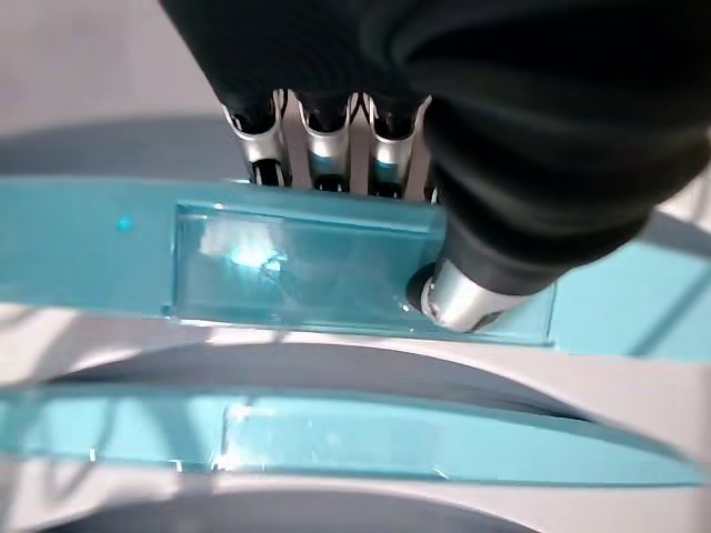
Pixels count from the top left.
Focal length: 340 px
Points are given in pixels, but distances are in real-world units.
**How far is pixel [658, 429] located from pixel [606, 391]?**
~3.2 centimeters

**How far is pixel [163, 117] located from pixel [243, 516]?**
~18.5 centimeters

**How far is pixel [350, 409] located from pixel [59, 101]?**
~19.8 centimeters

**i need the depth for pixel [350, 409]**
~12.6 centimeters

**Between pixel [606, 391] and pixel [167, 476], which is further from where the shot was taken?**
pixel [606, 391]

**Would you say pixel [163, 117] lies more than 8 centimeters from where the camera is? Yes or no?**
yes

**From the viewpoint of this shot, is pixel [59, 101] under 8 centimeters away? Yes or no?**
no

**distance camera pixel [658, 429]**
~16.3 centimeters

